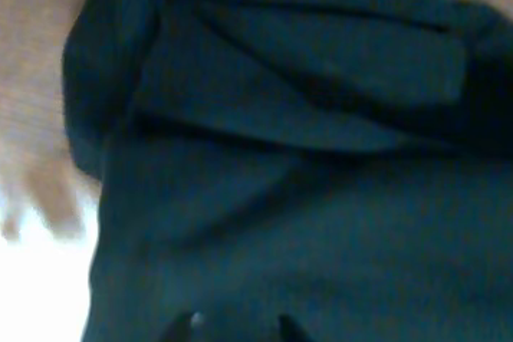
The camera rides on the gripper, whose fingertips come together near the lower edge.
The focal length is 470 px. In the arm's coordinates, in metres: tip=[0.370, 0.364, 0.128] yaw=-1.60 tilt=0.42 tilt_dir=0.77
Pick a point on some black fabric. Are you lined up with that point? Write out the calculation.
Black fabric: at (401, 200)
Where the gripper would land: (313, 212)
Error right in the image ~ 0.036 m
Error up in the image ~ 0.007 m
Image right, in the arm's axes = (cos(yaw), sin(yaw)) = (cos(-1.60), sin(-1.60)) = (-0.029, -1.000)
Image up, in the arm's axes = (-sin(yaw), cos(yaw)) = (1.000, -0.029)
Move = error right * image right + error up * image up = 0.036 * (-0.029, -1.000) + 0.007 * (1.000, -0.029) = (0.006, -0.036) m
New position = tip + move = (0.370, 0.364) + (0.006, -0.036) = (0.376, 0.328) m
Distance to move = sqrt(0.006**2 + (-0.036)**2) = 0.036 m
Lined up (within 0.02 m)? 0.036 >= 0.02, so no
